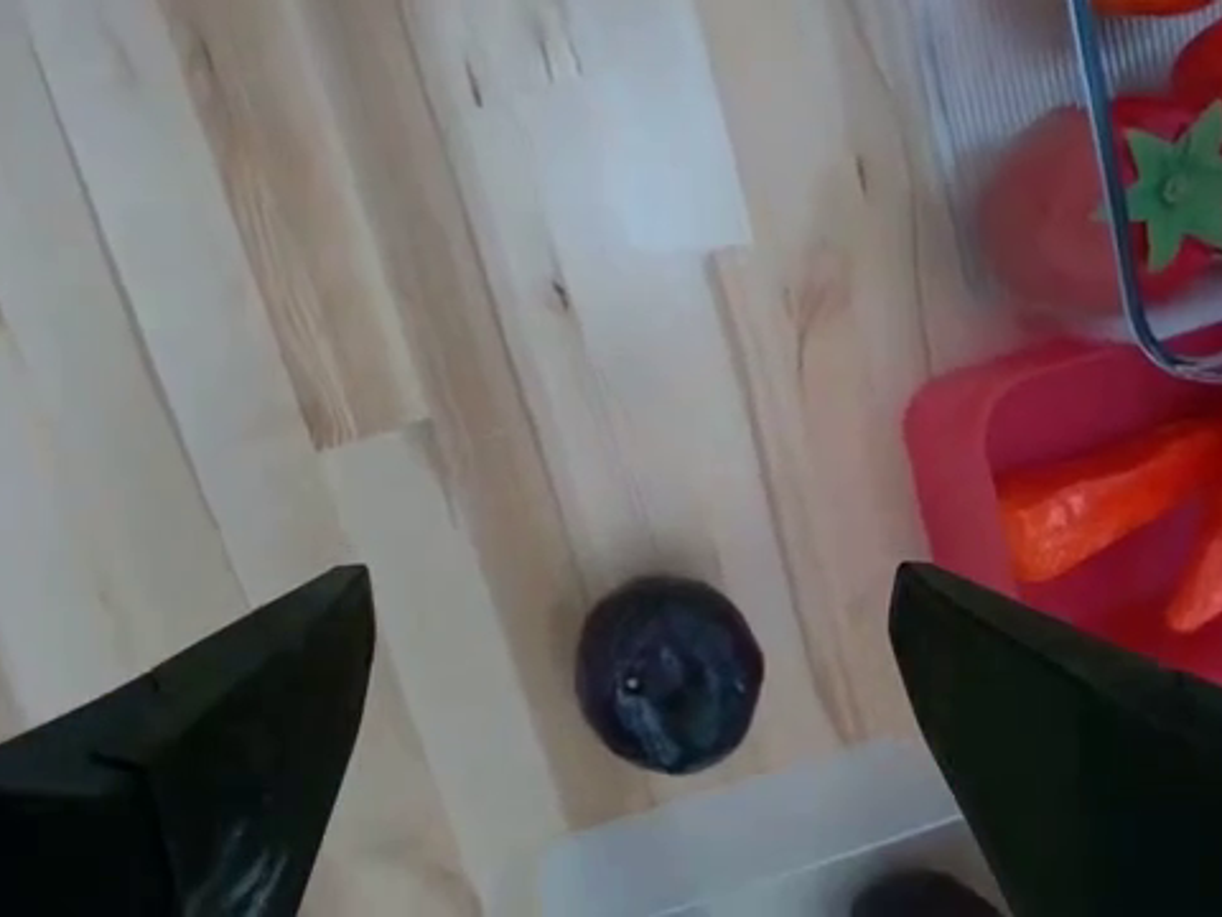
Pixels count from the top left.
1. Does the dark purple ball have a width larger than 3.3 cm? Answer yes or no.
Yes.
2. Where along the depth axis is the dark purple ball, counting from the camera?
~27.0 cm.
